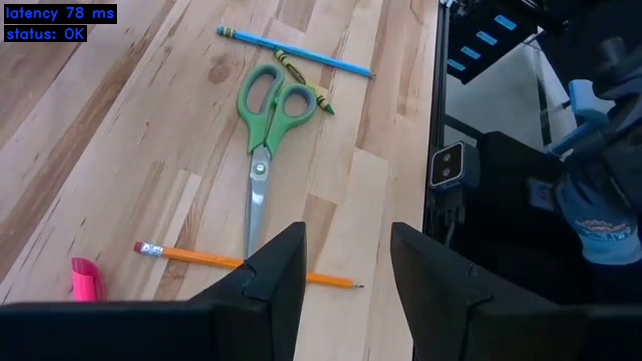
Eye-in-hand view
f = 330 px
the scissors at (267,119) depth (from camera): 12.3 in
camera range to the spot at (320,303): 11.0 in
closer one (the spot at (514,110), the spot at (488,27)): the spot at (488,27)
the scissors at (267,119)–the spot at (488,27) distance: 22.1 in
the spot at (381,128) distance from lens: 14.7 in
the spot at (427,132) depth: 15.9 in
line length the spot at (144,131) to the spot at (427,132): 12.2 in
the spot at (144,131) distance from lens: 10.7 in
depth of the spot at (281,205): 11.7 in
